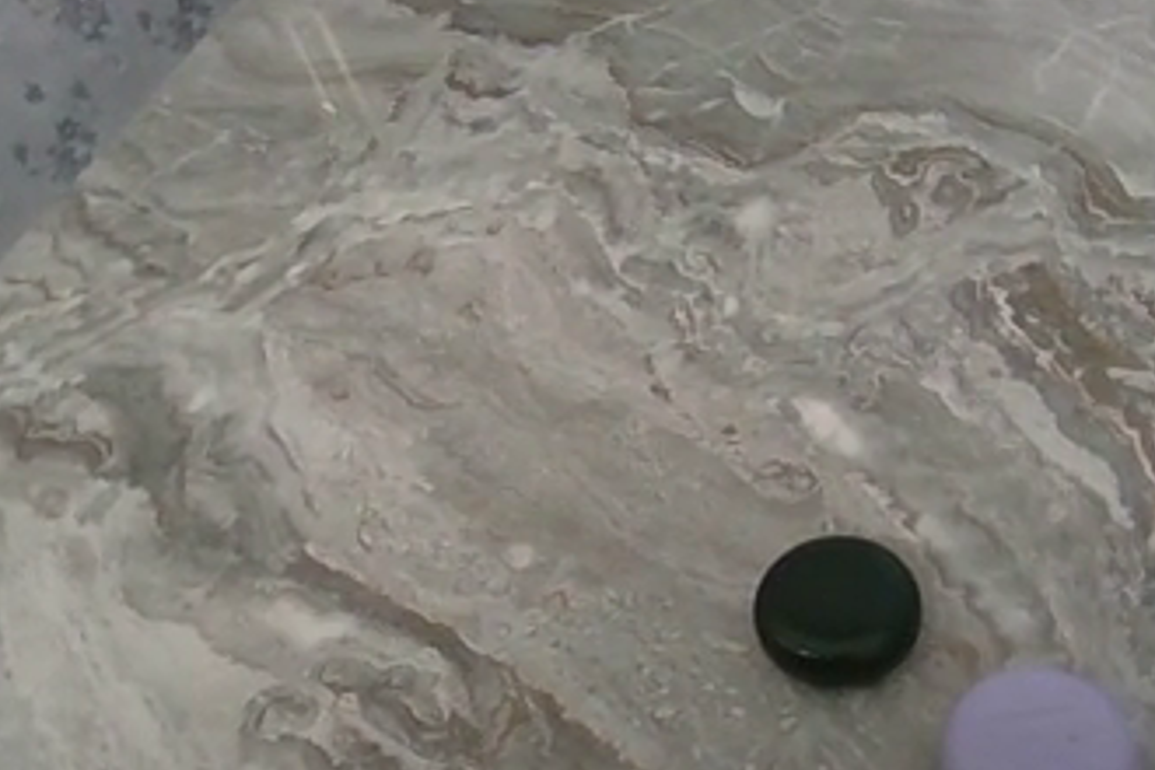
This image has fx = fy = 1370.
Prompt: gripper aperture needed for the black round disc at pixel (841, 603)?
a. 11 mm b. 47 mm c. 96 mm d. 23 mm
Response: b.

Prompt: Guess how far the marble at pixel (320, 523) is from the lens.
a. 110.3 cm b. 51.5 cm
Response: b.

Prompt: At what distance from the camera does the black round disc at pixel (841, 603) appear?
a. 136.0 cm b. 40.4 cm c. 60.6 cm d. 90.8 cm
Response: b.

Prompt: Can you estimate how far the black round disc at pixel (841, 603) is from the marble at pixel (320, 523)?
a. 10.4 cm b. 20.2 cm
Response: b.

